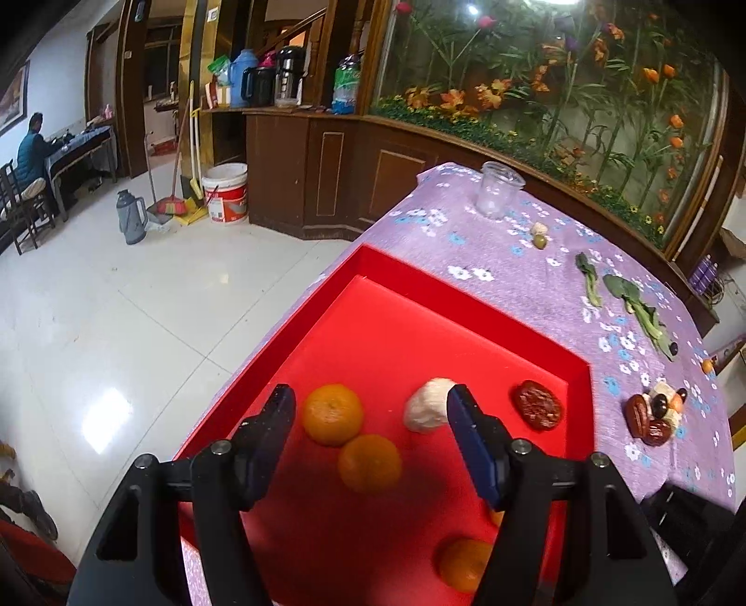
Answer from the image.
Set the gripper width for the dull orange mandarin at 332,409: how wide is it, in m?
about 0.032 m
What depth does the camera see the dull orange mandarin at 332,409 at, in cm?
about 14.0 cm
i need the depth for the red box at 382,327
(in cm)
about 21.9 cm
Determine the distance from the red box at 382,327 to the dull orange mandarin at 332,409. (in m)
about 0.092 m
